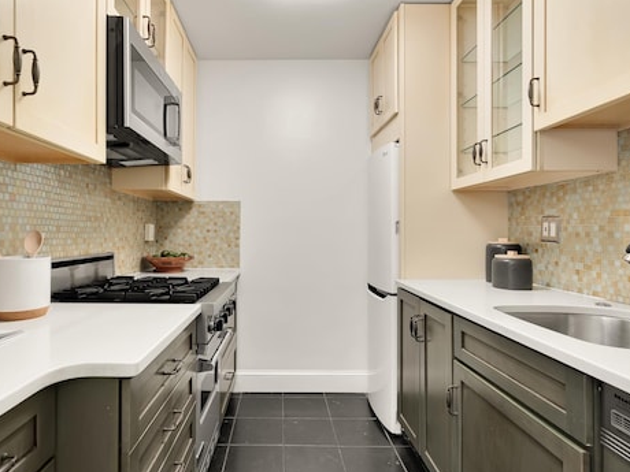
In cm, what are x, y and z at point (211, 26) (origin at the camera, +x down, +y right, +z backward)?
(-129, -64, -238)

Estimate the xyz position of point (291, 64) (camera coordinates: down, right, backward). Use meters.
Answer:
(-1.25, -0.18, -2.87)

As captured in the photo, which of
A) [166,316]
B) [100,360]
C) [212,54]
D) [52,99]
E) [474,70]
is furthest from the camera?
[212,54]

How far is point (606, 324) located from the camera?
151 centimetres

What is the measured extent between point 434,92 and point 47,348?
223cm

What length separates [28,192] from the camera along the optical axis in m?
1.36

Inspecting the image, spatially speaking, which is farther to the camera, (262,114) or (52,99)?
(262,114)

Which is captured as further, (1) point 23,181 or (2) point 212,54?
(2) point 212,54

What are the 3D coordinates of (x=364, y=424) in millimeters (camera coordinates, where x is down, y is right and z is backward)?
(1125, 287, -2399)

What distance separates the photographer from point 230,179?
2.82 meters

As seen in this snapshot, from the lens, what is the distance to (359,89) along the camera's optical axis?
2901 millimetres

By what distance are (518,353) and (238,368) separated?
2092 mm

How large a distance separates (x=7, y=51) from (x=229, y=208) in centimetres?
202

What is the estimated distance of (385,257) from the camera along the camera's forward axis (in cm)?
234

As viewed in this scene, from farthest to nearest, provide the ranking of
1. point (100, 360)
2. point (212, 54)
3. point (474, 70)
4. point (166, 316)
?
point (212, 54) > point (474, 70) > point (166, 316) > point (100, 360)

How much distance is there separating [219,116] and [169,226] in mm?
880

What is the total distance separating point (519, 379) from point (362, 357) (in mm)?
1807

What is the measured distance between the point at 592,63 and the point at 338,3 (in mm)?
1370

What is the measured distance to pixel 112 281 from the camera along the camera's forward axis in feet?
5.94

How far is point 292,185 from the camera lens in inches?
113

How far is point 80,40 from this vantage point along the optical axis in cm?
112

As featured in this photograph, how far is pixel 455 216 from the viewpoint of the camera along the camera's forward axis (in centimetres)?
231
